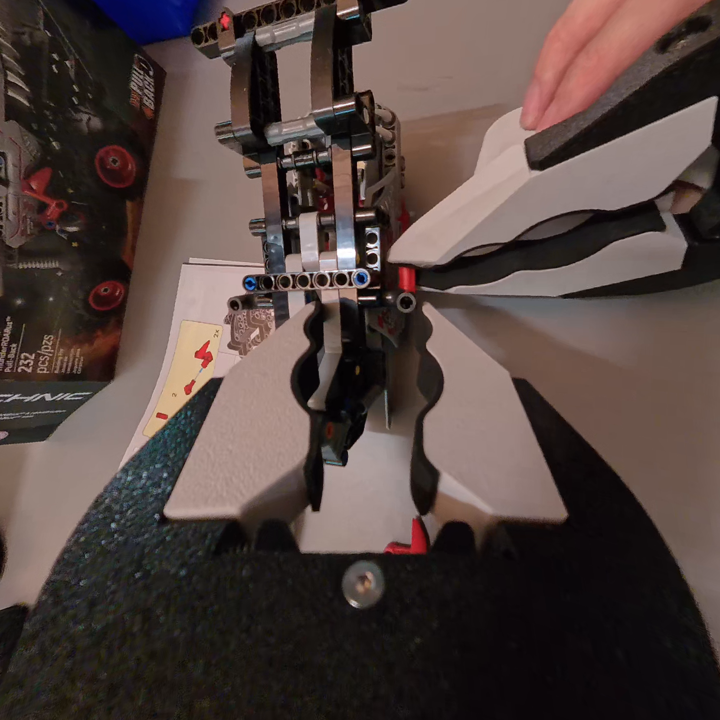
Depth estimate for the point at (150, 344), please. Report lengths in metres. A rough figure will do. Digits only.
0.27

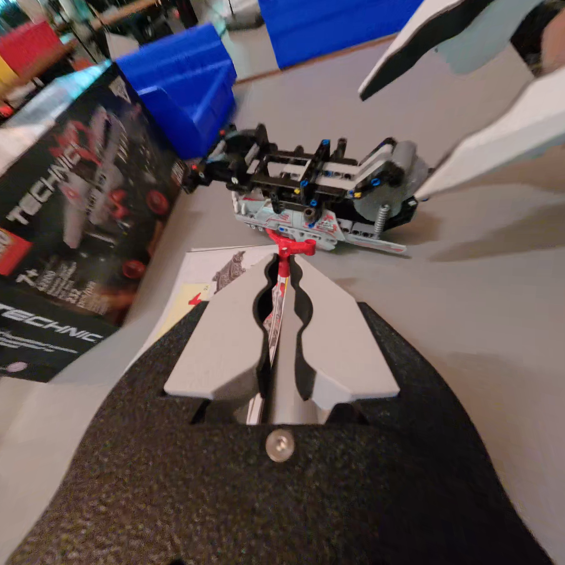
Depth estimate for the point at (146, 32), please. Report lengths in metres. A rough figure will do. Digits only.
2.35

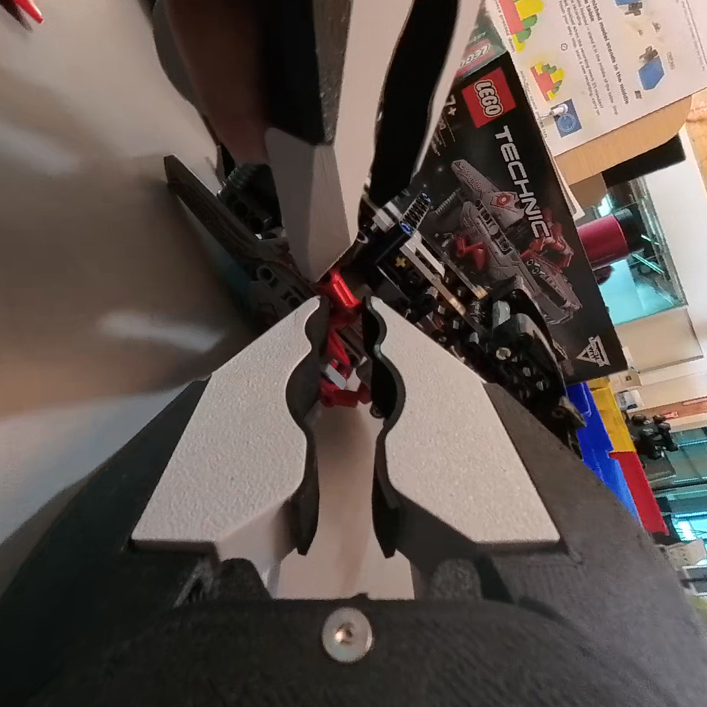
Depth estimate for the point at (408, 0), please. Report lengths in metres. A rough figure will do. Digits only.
0.08

